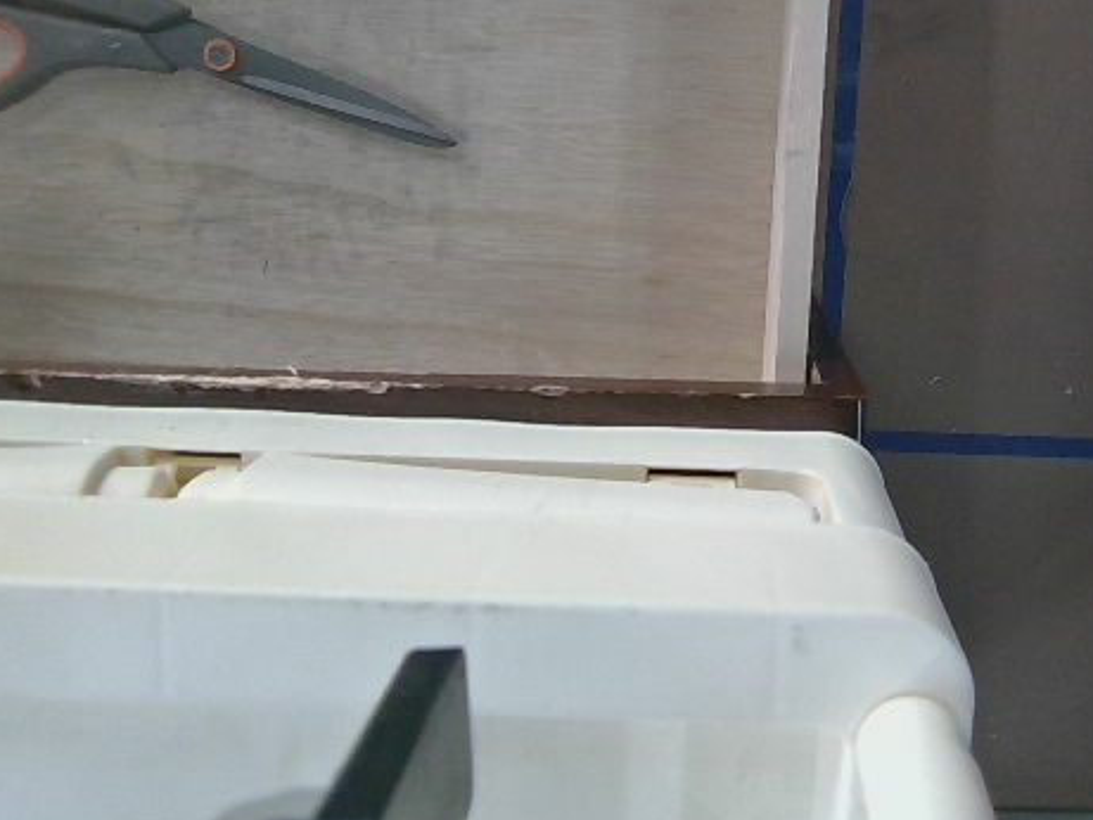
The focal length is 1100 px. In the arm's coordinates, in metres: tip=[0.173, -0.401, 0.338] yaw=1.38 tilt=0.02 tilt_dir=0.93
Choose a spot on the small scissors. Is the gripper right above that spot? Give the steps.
Small scissors: at (41, 5)
Going straight down, the gripper lands at: (773, 532)
Gap right in the picture ≈ -0.224 m
Gap up in the picture ≈ 0.124 m
Picture right, in the arm's axes = (cos(yaw), sin(yaw)) = (cos(1.38), sin(1.38)) = (0.190, 0.982)
Picture up, in the arm's axes = (-sin(yaw), cos(yaw)) = (-0.982, 0.190)
Move = gap right × picture right + gap up × picture up = -0.224 × (0.190, 0.982) + 0.124 × (-0.982, 0.190) = (-0.164, -0.196) m
Goal = tip + move = (0.173, -0.401) + (-0.164, -0.196) = (0.009, -0.597) m
Distance to move = √((-0.164)² + (-0.196)²) = 0.256 m
Lined up (within 0.02 m)? 0.256 ≥ 0.02, so no
